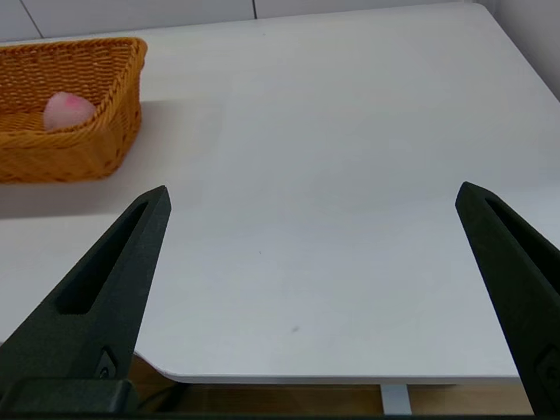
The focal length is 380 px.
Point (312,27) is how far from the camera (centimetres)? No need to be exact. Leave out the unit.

60

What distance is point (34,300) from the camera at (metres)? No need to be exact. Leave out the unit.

0.31

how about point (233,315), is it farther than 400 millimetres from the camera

No.

